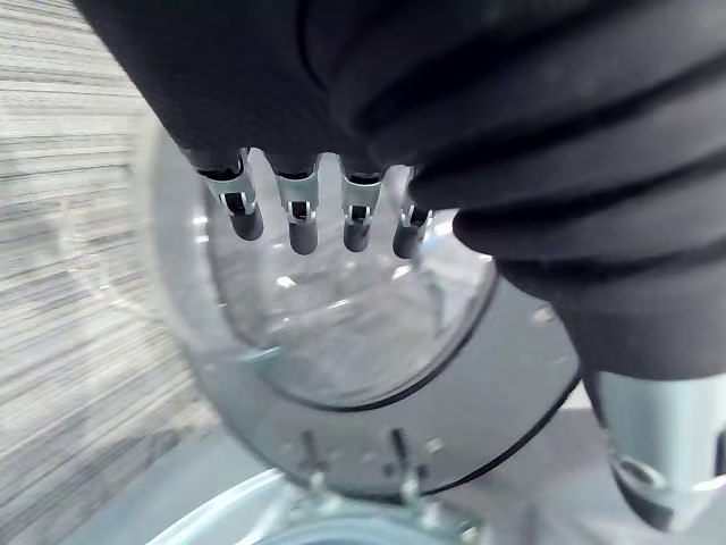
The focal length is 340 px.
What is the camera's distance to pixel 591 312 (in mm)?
66

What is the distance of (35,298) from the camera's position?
44.9 centimetres

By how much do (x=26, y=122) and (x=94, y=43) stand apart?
20.9 cm

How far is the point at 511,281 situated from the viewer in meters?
0.08

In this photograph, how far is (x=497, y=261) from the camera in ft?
0.26

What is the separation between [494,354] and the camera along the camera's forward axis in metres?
0.19

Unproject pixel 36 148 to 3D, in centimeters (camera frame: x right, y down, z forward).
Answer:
(-48.5, -19.8, 48.9)

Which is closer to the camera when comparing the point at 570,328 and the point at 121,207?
the point at 570,328

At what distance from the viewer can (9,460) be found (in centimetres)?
39.3

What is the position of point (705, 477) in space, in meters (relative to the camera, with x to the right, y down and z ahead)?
(0.101, 0.058, 0.101)

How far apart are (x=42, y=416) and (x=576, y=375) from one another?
0.59m

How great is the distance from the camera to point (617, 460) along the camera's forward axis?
0.11 meters

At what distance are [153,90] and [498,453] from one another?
0.657ft

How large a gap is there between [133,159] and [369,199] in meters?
0.63

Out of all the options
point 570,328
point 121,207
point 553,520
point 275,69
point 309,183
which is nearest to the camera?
point 275,69

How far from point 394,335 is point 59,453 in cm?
48.5

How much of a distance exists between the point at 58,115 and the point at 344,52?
709 mm

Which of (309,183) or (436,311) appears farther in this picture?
(436,311)

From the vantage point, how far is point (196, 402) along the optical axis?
56.9 cm

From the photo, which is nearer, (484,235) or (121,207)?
(484,235)

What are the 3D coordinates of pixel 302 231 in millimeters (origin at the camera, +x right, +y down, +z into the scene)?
(-36, -28, 175)

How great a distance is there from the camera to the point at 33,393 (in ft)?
1.39

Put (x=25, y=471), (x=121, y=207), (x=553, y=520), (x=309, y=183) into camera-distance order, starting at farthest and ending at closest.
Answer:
(x=121, y=207), (x=25, y=471), (x=553, y=520), (x=309, y=183)
